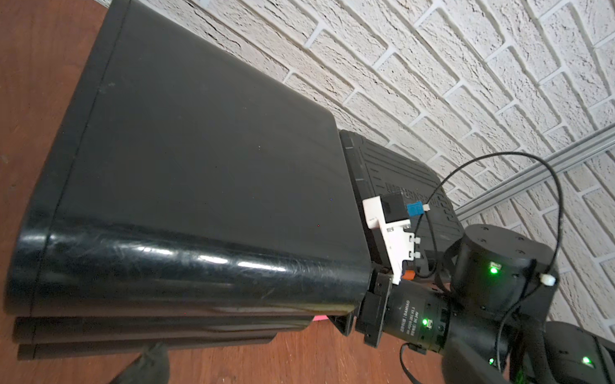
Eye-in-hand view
**Question:** How far are the surface at (109, 114) and the surface at (87, 105) from each other in centimetres?
**Answer:** About 0.9 cm.

**Question:** The surface at (85, 82) is how far from the surface at (28, 139) in centimetres?
**Answer:** About 20.0 cm.

**Question:** The surface at (362, 158) is how far from the surface at (39, 237) in centimetres?
**Answer:** About 45.5 cm.

**Question:** Camera-wise, the surface at (85, 82) or the surface at (28, 139), which is closer?
**Answer:** The surface at (85, 82).

**Question:** Given the surface at (109, 114) and the surface at (39, 237), return the one farther from the camera.
**Answer:** The surface at (109, 114).

**Question:** depth of the surface at (362, 158)
Give it in centimetres.
**Answer:** About 50.8 cm.

